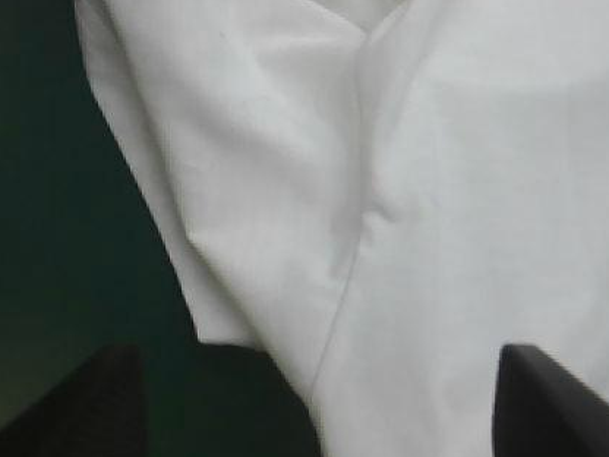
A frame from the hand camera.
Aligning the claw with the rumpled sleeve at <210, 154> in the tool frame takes 3.6 cm to the left and 0.4 cm up.
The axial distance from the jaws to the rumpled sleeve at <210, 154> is 12.6 cm.
